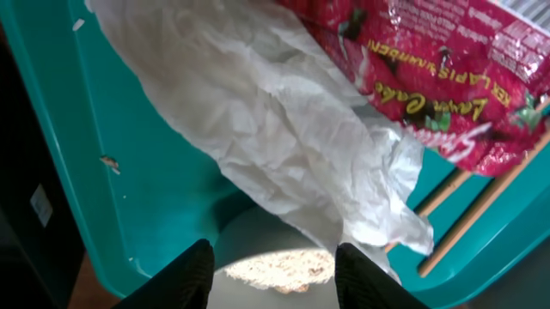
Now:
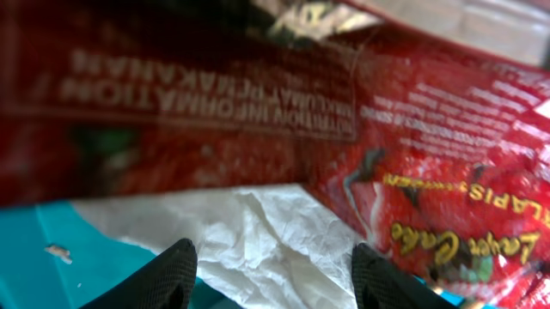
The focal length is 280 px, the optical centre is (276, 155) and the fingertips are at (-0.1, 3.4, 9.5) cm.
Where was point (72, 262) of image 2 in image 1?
[120, 173]
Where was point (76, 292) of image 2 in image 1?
[122, 204]
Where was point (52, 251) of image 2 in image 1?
[105, 162]
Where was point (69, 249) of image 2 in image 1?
[117, 161]
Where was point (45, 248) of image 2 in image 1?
[99, 158]
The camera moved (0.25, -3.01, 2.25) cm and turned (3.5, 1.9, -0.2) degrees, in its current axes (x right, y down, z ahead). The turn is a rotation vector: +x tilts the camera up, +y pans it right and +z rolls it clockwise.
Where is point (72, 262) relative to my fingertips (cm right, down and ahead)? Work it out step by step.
Match in image 1: (120, 173)
Lens distortion: small
With the camera's turn undone = (120, 173) rotated by (-3.5, -1.9, 0.2) degrees = (107, 190)
Parallax in y = 190 - 262 = -72 px
Pixels from centre = 190 - 155 = 35 px
Depth = (focal length × move down - pixels from centre × move ahead) / parallax = (280 × (-3.01) - 35 × 2.25) / (-72) = (-842.8 - 78.75) / (-72) = -921.55 / (-72) = 12.8 cm
Right of the camera = (x - centre x) × depth / focal length = (72 - 276) × 12.8 / 280 = -9.3 cm
Down from the camera = (y - centre y) × depth / focal length = (262 - 155) × 12.8 / 280 = 4.9 cm
From the fingertips = (right, down, depth) - fingertips = (-9.3, 4.9, 12.8) - (-0.1, 3.4, 9.5) = (-9.2, 1.5, 3.3) cm
Between the fingers? no
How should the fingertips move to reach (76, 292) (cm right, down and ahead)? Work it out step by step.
Match in image 1: (122, 204)
Lens distortion: small
With the camera's turn undone = (122, 204) rotated by (-3.5, -1.9, 0.2) degrees = (107, 222)
Parallax in y = 222 - 292 = -70 px
Pixels from centre = 222 - 155 = 67 px
Depth = (focal length × move down - pixels from centre × move ahead) / parallax = (280 × (-3.01) - 67 × 2.25) / (-70) = (-842.8 - 150.75) / (-70) = -993.55 / (-70) = 14.2 cm
Right of the camera ≈ -10.3 cm
Down from the camera ≈ 7.0 cm
From the fingertips = (right, down, depth) - fingertips = (-10.3, 7.0, 14.2) - (-0.1, 3.4, 9.5) = (-10.2, 3.6, 4.7) cm
Between the fingers? no
